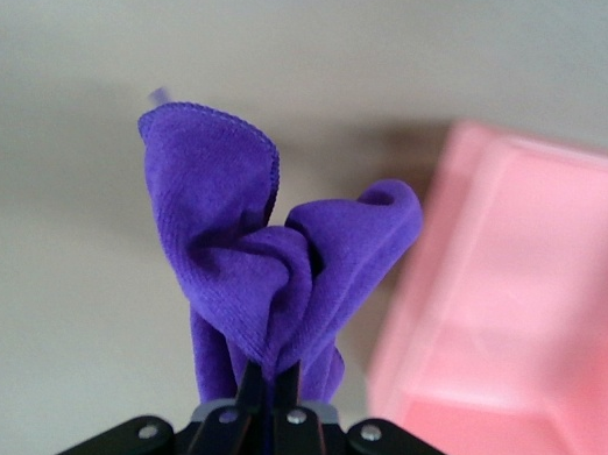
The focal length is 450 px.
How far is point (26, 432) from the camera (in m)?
0.53
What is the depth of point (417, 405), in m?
0.49
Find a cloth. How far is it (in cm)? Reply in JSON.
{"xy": [273, 292], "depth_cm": 18.9}
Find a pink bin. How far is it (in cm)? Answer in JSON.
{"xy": [527, 350], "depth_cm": 47.3}
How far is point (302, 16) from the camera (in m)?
0.34
